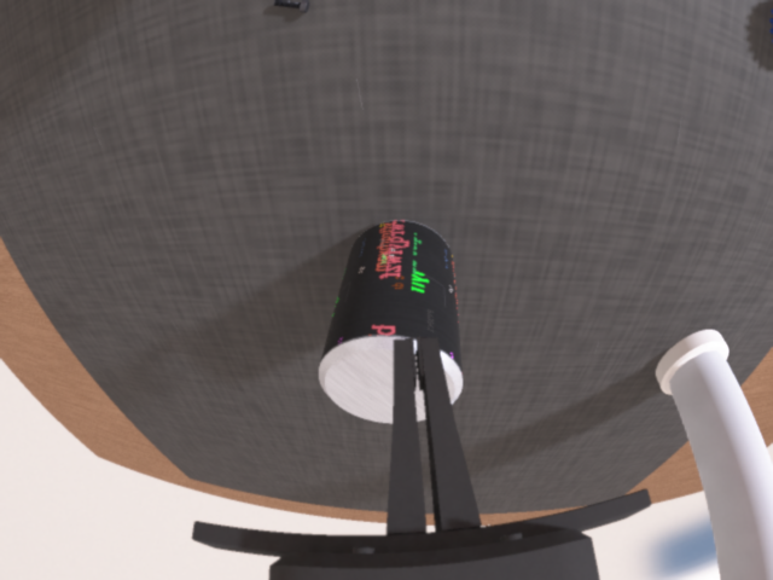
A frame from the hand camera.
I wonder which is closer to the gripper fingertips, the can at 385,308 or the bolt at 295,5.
The can
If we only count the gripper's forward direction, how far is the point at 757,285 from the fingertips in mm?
Around 83 mm
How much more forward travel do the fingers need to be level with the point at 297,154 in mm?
Around 137 mm
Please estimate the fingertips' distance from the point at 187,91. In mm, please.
Around 209 mm
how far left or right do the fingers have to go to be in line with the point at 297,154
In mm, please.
61 mm left
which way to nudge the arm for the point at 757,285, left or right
Right
